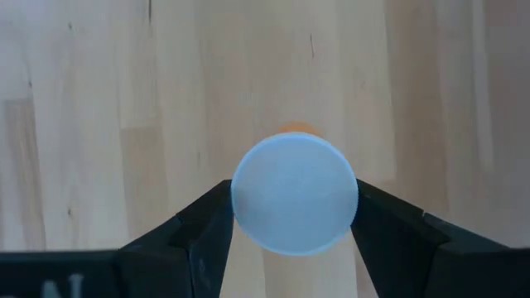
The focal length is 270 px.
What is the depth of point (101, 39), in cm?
27.9
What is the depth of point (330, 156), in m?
0.089
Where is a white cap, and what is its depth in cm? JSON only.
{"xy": [295, 193], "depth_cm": 9.0}
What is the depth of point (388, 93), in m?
0.262
